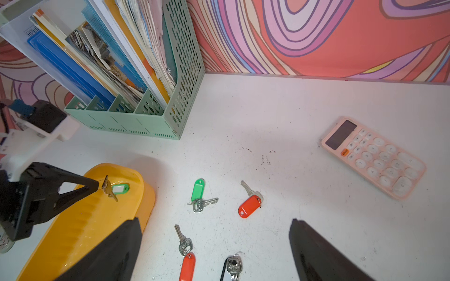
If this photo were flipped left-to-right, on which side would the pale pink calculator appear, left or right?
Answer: left
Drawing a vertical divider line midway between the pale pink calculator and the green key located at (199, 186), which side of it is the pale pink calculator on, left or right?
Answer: right
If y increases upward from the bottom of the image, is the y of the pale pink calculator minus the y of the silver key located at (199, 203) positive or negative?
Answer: positive
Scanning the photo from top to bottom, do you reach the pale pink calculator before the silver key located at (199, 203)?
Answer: yes
